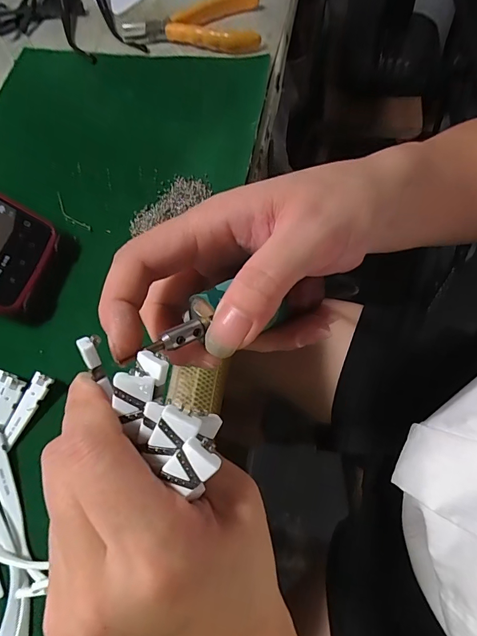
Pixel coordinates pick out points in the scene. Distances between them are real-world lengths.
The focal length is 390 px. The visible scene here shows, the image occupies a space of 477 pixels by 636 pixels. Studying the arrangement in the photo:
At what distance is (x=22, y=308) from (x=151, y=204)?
0.132m

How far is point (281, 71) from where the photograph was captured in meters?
0.419

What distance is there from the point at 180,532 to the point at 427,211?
21.2 centimetres

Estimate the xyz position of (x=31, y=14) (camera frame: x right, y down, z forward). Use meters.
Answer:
(-0.229, -0.335, 0.475)

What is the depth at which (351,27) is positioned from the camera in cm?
108.5

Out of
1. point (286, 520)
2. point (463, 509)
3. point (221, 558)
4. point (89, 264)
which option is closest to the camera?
point (221, 558)

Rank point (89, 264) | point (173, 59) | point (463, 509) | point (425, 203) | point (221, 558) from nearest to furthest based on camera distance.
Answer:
point (221, 558), point (463, 509), point (425, 203), point (89, 264), point (173, 59)

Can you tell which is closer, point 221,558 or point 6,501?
point 221,558

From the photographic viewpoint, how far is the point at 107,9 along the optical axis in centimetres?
46.7

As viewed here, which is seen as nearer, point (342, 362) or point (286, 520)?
point (342, 362)

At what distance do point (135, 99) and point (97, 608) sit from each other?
0.423 metres

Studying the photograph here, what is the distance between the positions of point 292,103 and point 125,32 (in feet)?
1.624

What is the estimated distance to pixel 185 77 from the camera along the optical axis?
0.405 m

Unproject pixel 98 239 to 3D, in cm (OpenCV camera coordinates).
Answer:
(-11.4, -6.3, 33.5)

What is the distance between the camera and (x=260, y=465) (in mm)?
983

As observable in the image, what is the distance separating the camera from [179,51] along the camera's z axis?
43.7 cm

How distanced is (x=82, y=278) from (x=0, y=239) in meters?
0.059

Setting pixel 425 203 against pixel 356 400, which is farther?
pixel 356 400

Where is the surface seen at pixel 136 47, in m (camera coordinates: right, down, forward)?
(-0.106, -0.282, 0.441)

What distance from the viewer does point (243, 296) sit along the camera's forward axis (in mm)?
150

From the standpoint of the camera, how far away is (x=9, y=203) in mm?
305

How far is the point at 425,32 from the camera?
3.391 feet

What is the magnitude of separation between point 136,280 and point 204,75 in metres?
0.335
